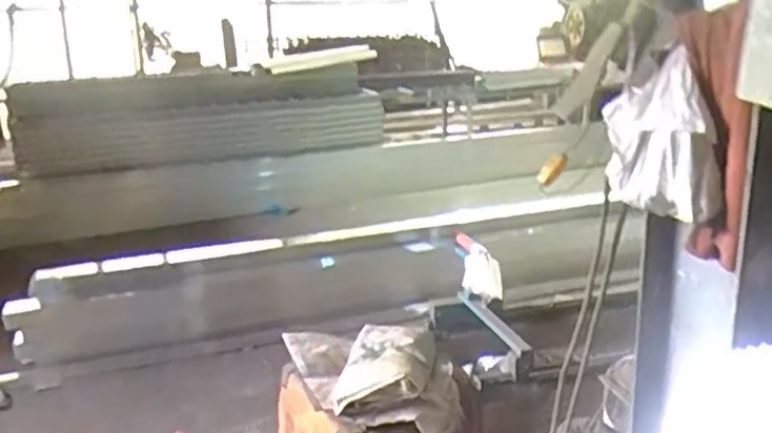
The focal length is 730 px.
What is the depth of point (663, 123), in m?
1.132
